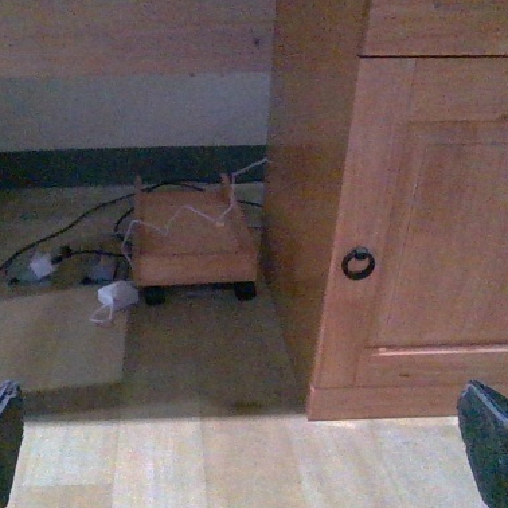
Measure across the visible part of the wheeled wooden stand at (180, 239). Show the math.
Real size: about 25.6 cm
Opposite edges: (135, 242), (250, 236)
Apparent size = sqrt((250 - 135)^2 + (242 - 236)^2) = 115 px
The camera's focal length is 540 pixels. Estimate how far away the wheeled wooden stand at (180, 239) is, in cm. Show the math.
Distance = focal length * real size / apparent size = 540 * 25.6 / 115 = 120.2 cm
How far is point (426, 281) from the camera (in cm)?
71.2
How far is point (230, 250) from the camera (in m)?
1.134
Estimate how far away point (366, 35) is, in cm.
55.9
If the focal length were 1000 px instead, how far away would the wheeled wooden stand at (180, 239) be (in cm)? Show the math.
Distance = focal length * real size / apparent size = 1000 * 25.6 / 115 = 222.6 cm
